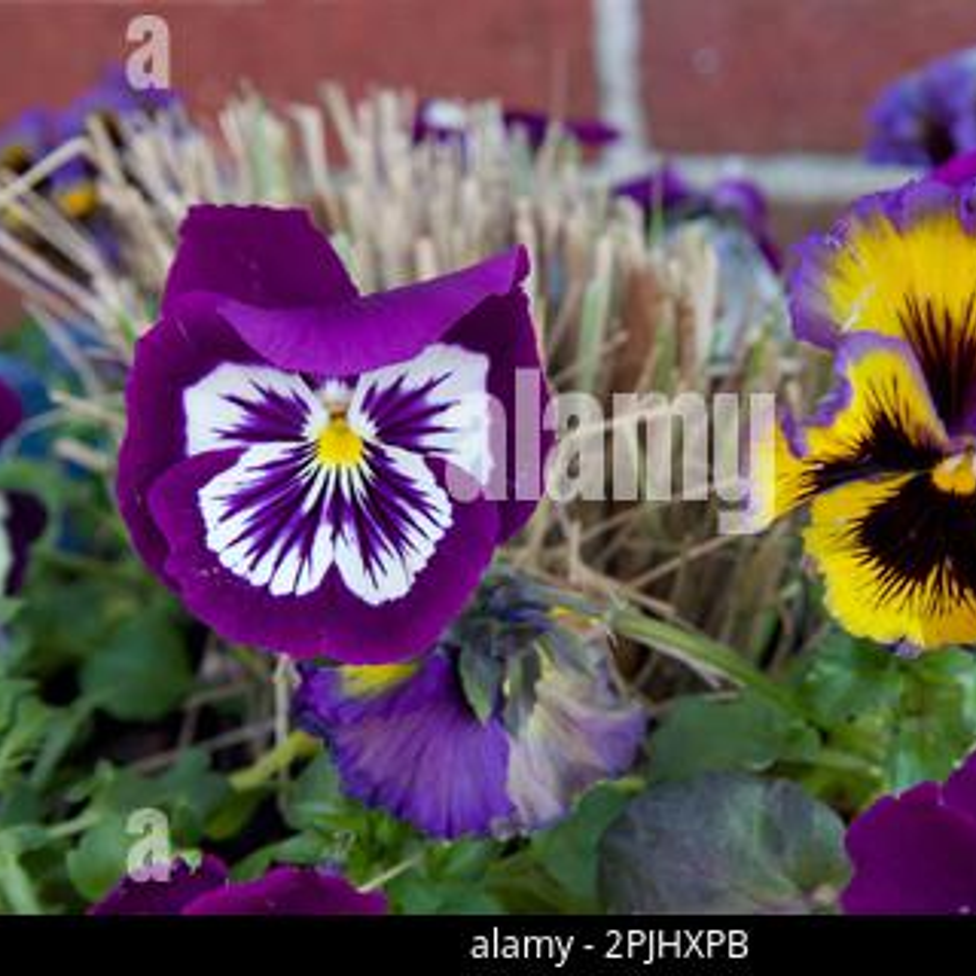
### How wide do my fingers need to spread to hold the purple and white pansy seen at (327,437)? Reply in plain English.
In reality, the purple and white pansy seen at (327,437) is 6.2 centimetres wide.

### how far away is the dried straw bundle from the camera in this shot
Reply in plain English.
The distance between the camera and the dried straw bundle comes out to 56.2 centimetres.

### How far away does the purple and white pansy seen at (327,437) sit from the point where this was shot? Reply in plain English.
From the lens, the purple and white pansy seen at (327,437) is about 41.1 centimetres away.

